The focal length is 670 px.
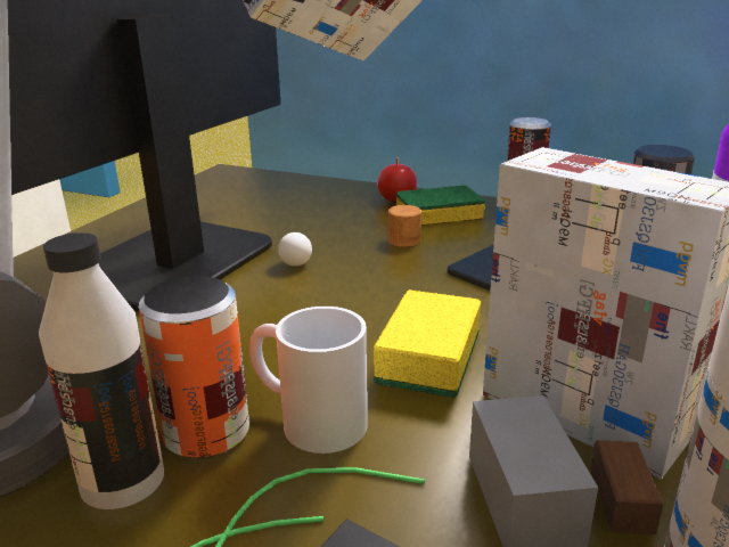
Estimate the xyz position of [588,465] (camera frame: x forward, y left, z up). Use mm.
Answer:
(482, -161, -138)

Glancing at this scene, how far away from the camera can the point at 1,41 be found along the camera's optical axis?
1.352 ft

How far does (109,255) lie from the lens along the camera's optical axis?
31.87 inches

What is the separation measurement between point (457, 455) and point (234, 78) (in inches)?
22.42

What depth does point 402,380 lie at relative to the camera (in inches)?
22.26

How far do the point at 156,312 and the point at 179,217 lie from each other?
34.0 cm

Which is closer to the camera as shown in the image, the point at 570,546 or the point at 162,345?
the point at 570,546

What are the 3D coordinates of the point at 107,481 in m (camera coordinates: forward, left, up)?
(0.440, 0.169, -0.137)

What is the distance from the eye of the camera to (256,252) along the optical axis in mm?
820

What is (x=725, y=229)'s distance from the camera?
0.398 m

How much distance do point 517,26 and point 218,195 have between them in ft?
1.728

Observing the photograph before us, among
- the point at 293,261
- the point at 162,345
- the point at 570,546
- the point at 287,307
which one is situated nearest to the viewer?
the point at 570,546

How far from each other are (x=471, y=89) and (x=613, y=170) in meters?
0.670

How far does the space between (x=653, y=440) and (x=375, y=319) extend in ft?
0.969

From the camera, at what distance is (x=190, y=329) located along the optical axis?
44.4 centimetres

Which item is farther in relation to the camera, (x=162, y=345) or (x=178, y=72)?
(x=178, y=72)

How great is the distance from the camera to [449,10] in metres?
1.050

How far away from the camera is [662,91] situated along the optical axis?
0.975 meters

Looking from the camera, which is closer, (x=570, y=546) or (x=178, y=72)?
(x=570, y=546)

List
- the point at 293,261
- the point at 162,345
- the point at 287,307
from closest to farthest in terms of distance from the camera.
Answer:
the point at 162,345
the point at 287,307
the point at 293,261

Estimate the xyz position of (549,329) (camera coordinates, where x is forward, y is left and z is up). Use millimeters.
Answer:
(491, -136, -41)

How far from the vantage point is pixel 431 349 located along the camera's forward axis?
556 millimetres

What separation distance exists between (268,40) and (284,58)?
312mm
